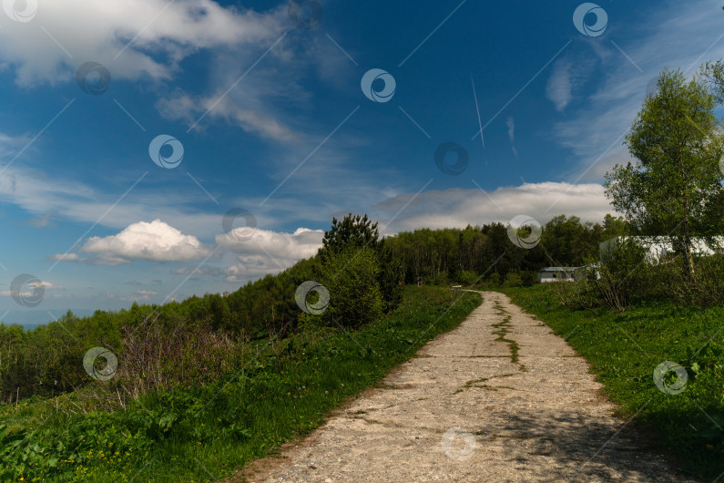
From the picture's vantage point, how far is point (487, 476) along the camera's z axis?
4174 millimetres

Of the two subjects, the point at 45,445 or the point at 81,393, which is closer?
the point at 45,445

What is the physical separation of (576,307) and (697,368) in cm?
1655

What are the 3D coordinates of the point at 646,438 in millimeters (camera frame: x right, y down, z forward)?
(3676, 2556, 5082)

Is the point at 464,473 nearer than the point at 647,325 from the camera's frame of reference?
Yes

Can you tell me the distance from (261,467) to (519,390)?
17.0 ft

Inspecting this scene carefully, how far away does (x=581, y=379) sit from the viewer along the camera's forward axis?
8.42m

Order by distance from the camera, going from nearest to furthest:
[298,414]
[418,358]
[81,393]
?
[298,414], [81,393], [418,358]

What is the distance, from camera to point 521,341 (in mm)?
14518

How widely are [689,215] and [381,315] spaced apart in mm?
17872

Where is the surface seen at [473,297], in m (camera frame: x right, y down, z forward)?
(12.08, 6.13, 42.83)

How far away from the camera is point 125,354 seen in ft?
25.0

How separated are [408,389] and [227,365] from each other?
13.3ft

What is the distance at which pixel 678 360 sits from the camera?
829 cm

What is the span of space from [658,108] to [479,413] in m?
23.0

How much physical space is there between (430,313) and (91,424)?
1791cm

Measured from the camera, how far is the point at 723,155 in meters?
19.9

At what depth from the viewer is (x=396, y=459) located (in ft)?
15.3

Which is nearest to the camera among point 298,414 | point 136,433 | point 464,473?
point 464,473

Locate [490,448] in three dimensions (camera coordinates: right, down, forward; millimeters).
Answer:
(1595, 2579, 4891)

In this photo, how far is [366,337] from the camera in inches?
533

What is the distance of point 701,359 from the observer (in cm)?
742

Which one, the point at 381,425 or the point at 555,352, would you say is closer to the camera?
the point at 381,425
